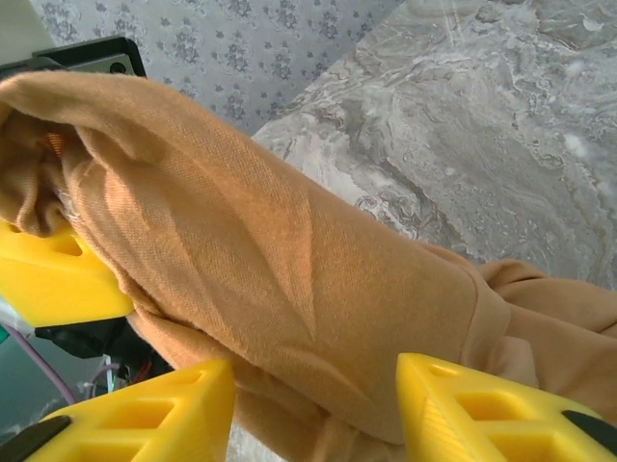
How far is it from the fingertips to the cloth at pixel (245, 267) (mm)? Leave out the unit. 32
